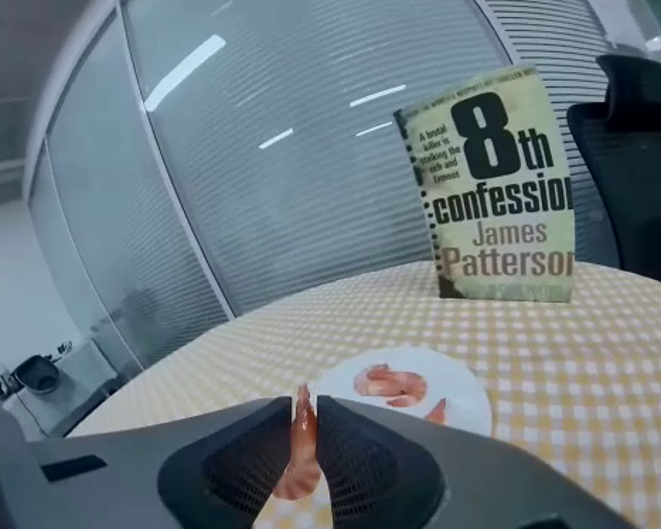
[request] Please report the distance between the lens and the curled shrimp at <394, 384>. (in cm) Roughly is fine.
[reply] 17 cm
[request] What's the distance from my viewpoint to the plate at <460, 389> (cm)? Roughly is fine.
[reply] 14 cm
[request] What is the distance between the camera and point <149, 177> (cm)? Roughly is fine.
[reply] 63 cm
[request] Work out how far point <346, 218> is from the camera's viewpoint. (in cm) Roughly is fine.
[reply] 58 cm
[request] please estimate depth for point <418, 344>
(in cm) Roughly is fine.
[reply] 22 cm
[request] Is point <438, 120> less than 10 cm away from where the picture was taken? Answer yes or no.
[reply] no
[request] Distance of point <119, 365> from the lens (cm)? Roughly is fine.
[reply] 114 cm
